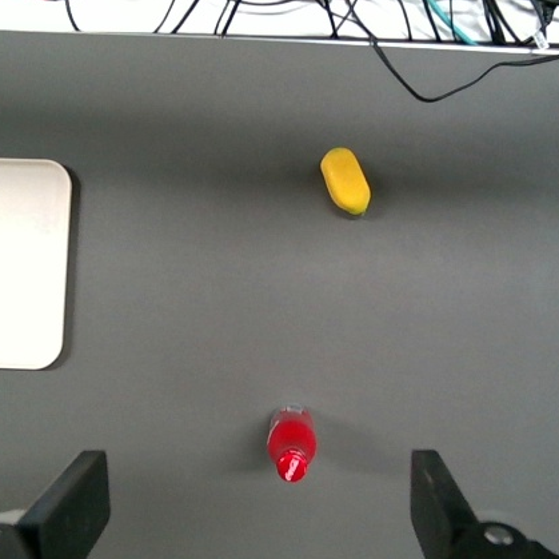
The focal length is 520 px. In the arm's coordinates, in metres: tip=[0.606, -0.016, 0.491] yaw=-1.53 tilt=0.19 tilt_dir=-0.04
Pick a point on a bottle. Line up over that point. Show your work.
Bottle: at (290, 446)
Spot straight below the gripper: (276, 351)
Error right in the picture: about 0.013 m
Error up in the picture: about -0.079 m
Picture right, in the arm's axes = (cos(yaw), sin(yaw)) = (cos(-1.53), sin(-1.53)) = (0.041, -0.999)
Picture up, in the arm's axes = (-sin(yaw), cos(yaw)) = (0.999, 0.041)
Move = error right * picture right + error up * picture up = 0.013 * (0.041, -0.999) + (-0.079) * (0.999, 0.041) = (-0.078, -0.016) m
Goal = tip + move = (0.606, -0.016) + (-0.078, -0.016) = (0.528, -0.032) m
Length of the move = sqrt((-0.078)^2 + (-0.016)^2) = 0.080 m
Lined up before moving (within 0.02 m)? 0.080 >= 0.02, so no
